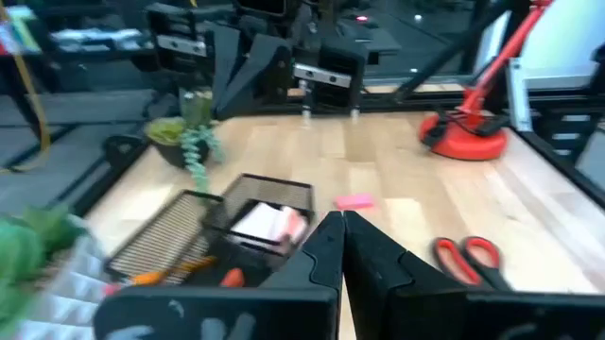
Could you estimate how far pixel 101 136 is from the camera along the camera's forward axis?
2440 millimetres

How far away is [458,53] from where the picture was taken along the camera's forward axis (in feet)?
1.94

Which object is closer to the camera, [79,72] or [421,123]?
[421,123]

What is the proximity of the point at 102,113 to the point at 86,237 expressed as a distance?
10.534 ft

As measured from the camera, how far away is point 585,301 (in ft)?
0.11

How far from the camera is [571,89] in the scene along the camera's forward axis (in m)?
0.66

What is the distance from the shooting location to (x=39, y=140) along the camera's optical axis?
7.609 ft

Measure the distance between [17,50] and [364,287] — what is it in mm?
2457

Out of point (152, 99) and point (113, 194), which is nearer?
point (113, 194)

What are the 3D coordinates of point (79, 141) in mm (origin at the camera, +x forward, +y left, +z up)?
(2391, 1779, 253)

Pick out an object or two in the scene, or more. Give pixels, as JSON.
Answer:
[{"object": "black mesh organizer", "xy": [248, 219]}]

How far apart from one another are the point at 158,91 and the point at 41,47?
1584 mm

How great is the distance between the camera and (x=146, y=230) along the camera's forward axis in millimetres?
272

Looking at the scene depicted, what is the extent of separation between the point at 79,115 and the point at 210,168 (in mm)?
3058

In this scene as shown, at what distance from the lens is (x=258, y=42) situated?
0.800ft

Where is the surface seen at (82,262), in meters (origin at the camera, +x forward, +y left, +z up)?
(0.211, 0.155, -0.062)

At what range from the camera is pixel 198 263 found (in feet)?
1.06

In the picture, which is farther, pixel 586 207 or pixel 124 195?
pixel 124 195
